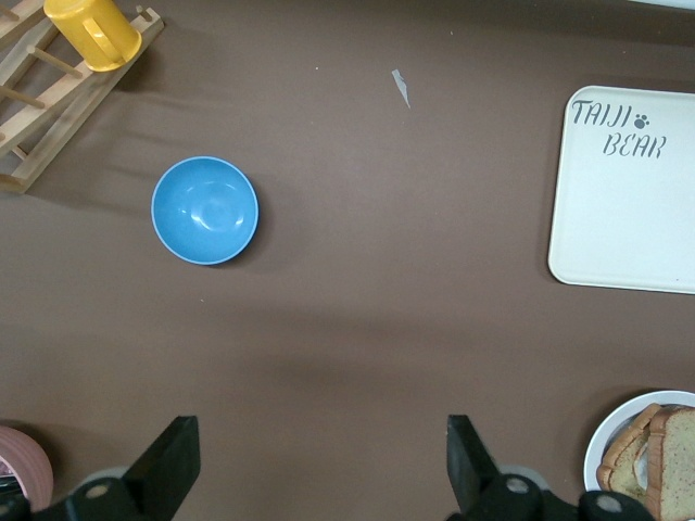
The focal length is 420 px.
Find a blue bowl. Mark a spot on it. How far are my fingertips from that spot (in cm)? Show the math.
Where the fingertips would meet: at (324, 424), depth ≈ 16.4 cm
Blue bowl: at (203, 198), depth ≈ 55.4 cm
Forward = object depth - fingertip depth = 55.4 - 16.4 = 39.0 cm
Right of the fingertips ≈ -18.4 cm
Down from the fingertips ≈ -15.1 cm
Total distance = √(forward² + right² + down²) = √(39.0² + (-18.4)² + (-15.1)²) = 45.7 cm
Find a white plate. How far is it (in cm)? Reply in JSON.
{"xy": [623, 415], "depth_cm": 56.3}
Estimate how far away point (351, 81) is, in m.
0.56
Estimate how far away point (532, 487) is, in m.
0.10
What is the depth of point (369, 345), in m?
0.58
